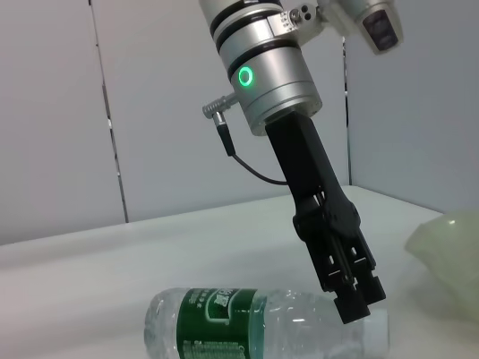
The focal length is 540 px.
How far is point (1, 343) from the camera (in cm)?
48.1
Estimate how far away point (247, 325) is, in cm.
37.9
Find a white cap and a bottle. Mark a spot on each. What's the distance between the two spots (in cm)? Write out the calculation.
White cap: at (377, 330), depth ~ 37.7 cm
Bottle: at (206, 330), depth ~ 38.3 cm
Gap in the image plane ~ 12.0 cm
Depth gap = 38.3 - 37.7 = 0.6 cm
Distance = sqrt(gap in the image plane**2 + depth gap**2) = sqrt(12.0**2 + 0.6**2) = 12.0 cm
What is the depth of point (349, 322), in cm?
38.1
